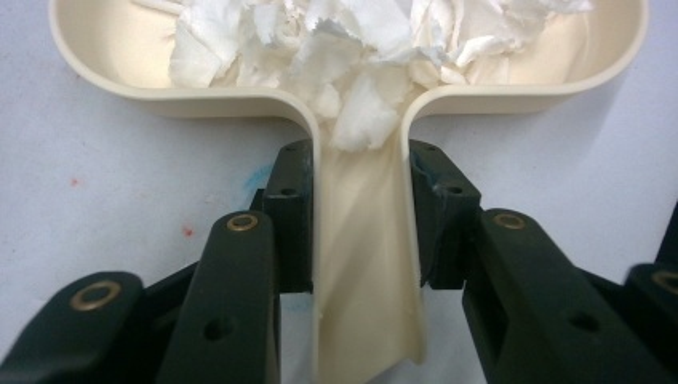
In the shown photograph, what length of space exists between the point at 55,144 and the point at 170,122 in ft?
0.131

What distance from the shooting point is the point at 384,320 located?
9.3cm

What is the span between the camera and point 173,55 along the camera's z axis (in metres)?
0.104

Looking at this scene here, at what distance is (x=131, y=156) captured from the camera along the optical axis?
0.388 feet

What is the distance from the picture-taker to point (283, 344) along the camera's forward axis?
0.109 m

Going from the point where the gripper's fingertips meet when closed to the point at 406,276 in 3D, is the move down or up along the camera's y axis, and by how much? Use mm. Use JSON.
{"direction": "down", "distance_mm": 26}

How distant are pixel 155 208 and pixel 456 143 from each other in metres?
0.105

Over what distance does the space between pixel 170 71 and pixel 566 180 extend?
5.31 inches

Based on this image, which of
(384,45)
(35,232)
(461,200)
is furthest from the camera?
(35,232)

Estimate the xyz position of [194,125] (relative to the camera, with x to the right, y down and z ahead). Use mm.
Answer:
(-50, -23, 120)

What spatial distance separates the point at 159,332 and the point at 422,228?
0.058 metres

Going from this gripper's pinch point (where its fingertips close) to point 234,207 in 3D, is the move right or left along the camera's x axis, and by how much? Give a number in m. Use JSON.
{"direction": "left", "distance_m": 0.040}

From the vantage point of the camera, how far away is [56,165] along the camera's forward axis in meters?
0.117

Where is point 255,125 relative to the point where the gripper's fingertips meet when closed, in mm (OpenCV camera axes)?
(-34, -18, 12)

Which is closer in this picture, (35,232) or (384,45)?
(384,45)

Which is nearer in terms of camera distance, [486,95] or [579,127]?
[486,95]

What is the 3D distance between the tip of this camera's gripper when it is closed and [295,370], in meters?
0.063

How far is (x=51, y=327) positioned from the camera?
4.8cm

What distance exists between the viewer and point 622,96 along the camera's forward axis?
0.409 ft

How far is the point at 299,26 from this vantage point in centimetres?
9.5

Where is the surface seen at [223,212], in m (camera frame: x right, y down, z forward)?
(-0.039, 0.007, 0.115)

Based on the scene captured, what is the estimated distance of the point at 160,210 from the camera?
0.115 metres

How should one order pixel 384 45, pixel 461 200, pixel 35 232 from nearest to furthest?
1. pixel 461 200
2. pixel 384 45
3. pixel 35 232

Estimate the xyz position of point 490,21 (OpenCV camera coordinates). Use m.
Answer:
(0.044, -0.049, 0.100)

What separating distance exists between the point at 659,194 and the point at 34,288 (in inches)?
8.34

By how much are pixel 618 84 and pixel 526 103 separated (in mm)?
57

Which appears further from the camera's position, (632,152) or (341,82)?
(632,152)
